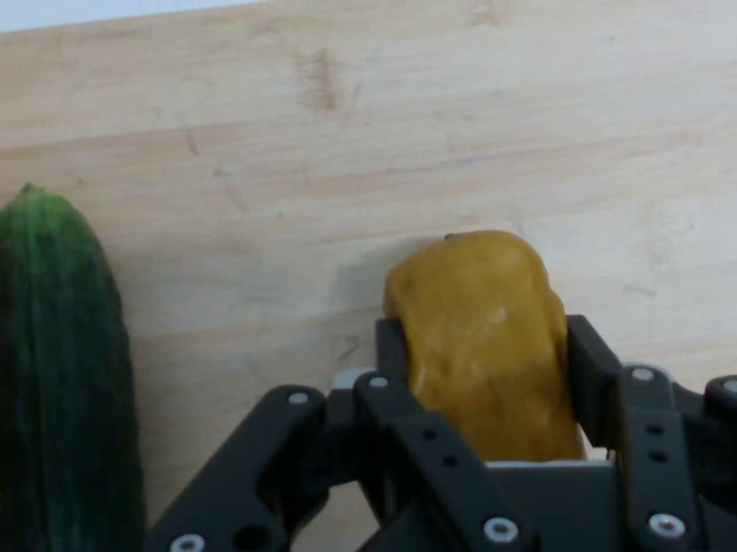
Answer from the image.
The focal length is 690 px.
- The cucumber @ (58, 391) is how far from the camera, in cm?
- 17.8 centimeters
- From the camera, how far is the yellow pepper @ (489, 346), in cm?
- 17.2 centimeters
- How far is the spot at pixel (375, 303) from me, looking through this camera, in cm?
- 20.6 centimeters
